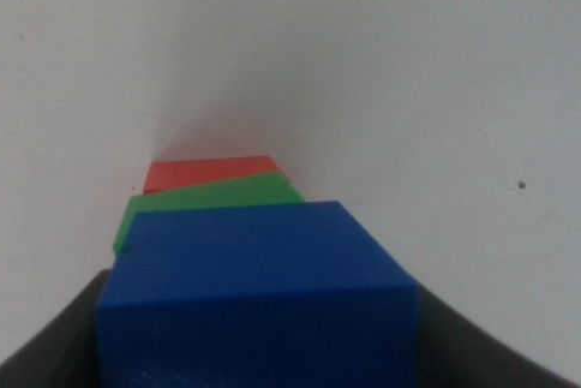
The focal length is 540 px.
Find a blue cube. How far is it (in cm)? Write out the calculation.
Pixel: (259, 298)
Opposite edges: (101, 294), (418, 294)
Size in the image = 418 - 101 = 317 px
Physical size ≈ 5.7 cm
Distance = focal length * physical size / size in the image = 540 * 5.7 / 317 = 9.7 cm
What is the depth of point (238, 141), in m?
0.229
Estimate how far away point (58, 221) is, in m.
0.219
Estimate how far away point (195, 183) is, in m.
0.202
